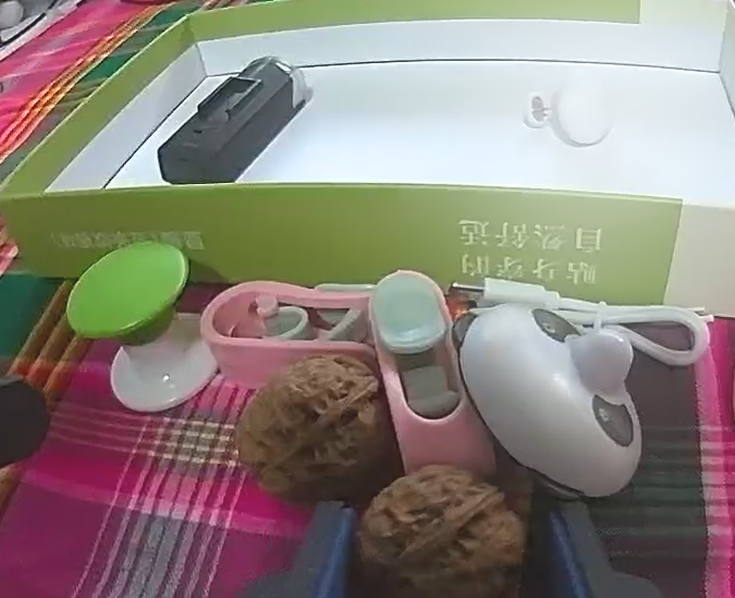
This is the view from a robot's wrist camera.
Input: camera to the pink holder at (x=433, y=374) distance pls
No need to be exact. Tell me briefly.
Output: Roughly 5 inches from the viewpoint.
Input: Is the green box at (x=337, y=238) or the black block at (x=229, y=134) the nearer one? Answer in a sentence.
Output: The green box is the nearer one.
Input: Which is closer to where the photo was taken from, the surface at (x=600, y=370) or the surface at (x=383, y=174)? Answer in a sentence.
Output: The surface at (x=600, y=370) is nearer the lens.
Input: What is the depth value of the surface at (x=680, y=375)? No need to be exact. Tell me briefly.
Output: Roughly 6 inches.
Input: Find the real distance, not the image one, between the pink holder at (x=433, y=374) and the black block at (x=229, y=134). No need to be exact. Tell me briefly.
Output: Roughly 5 inches in a straight line.
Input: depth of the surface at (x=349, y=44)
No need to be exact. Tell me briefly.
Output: Roughly 11 inches from the viewpoint.
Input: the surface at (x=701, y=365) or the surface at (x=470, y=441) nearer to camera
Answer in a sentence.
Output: The surface at (x=470, y=441) is nearer the lens.
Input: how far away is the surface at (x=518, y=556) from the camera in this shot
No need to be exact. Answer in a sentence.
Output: That's 4 inches.
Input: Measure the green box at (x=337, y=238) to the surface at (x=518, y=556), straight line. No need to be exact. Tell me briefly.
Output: About 4 inches.
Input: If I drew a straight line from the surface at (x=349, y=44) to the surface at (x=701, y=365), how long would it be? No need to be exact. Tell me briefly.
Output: About 8 inches apart.
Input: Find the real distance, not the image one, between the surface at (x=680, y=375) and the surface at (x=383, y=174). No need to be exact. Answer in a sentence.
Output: They're about 5 inches apart.
